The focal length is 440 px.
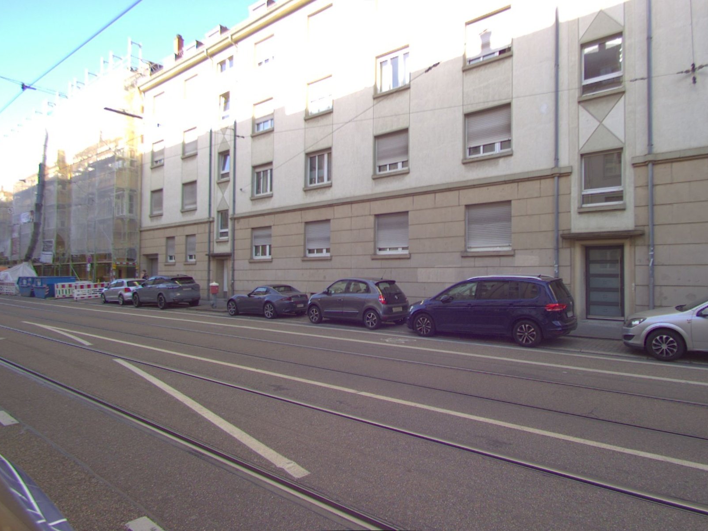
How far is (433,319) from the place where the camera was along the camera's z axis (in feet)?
38.5

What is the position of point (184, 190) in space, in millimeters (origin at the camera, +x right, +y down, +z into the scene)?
(-10729, -4657, 28492)

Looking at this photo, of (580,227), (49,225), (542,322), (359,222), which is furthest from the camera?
(49,225)

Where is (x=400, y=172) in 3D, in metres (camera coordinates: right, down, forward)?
(1.84, -3.54, 17.30)

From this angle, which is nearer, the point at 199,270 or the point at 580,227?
the point at 580,227

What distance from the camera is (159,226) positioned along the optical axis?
98.0 feet

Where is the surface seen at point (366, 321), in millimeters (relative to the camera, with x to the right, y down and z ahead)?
(391, 1661, 13448)

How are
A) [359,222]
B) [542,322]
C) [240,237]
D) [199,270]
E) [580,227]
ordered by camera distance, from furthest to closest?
[199,270] > [240,237] > [359,222] > [580,227] > [542,322]

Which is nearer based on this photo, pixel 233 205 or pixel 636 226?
pixel 636 226

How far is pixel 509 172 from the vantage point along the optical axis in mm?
14493

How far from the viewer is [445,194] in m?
16.0

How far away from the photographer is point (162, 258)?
29.7 meters

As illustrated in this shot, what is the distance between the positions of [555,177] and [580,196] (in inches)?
38.6

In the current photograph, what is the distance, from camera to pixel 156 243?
3034 cm

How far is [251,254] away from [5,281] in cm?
2729

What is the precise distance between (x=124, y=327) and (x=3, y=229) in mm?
55321

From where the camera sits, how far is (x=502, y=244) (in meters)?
14.8

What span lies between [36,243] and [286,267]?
2999 cm

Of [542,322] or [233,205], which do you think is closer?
[542,322]

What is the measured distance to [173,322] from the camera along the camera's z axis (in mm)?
14985

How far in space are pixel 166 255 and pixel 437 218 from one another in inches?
803

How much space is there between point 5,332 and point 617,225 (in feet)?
56.3

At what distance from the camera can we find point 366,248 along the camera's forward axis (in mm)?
18379
